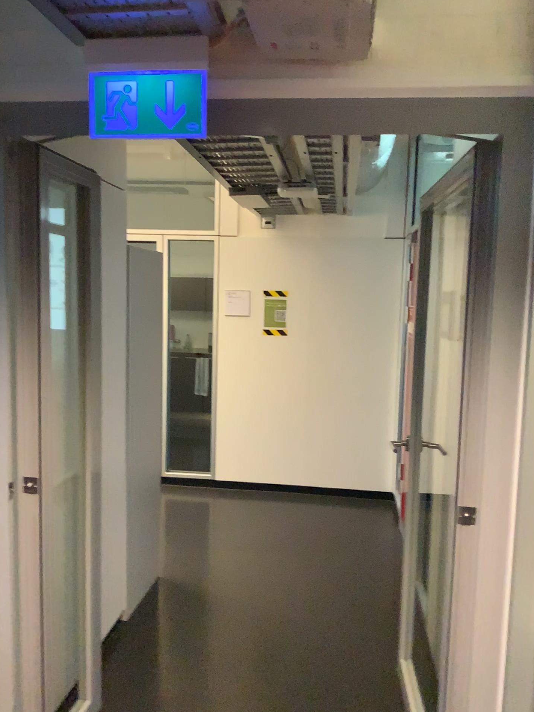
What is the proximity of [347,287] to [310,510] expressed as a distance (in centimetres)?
179

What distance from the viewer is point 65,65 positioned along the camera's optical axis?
1623 millimetres

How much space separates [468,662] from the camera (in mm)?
1717

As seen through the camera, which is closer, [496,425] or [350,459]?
[496,425]

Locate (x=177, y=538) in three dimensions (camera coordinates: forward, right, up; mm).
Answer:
(4057, -601, -1231)

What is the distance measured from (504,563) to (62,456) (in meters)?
1.52

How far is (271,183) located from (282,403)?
211cm

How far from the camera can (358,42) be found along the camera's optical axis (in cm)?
139

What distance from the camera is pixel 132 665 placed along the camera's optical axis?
2674 millimetres

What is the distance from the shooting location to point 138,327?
3.12 meters

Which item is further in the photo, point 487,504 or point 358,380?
point 358,380

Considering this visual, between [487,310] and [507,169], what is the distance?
0.36 metres

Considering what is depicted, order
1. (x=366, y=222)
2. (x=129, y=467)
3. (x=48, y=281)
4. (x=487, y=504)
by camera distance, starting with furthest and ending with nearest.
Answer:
(x=366, y=222)
(x=129, y=467)
(x=48, y=281)
(x=487, y=504)

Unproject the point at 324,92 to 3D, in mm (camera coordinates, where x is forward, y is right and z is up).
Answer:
(1556, 150, 688)

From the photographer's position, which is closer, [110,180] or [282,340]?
[110,180]

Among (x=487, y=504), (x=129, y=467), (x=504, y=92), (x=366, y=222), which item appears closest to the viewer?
(x=504, y=92)

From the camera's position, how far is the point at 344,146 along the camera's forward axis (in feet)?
9.70

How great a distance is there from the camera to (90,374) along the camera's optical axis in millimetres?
2274

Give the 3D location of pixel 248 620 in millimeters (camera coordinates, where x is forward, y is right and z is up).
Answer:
(3059, -94, -1341)

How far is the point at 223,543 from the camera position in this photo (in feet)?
13.0

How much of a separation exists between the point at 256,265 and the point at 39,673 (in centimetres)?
352

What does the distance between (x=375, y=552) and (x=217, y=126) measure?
3.11 meters

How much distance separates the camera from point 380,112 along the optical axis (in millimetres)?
1538
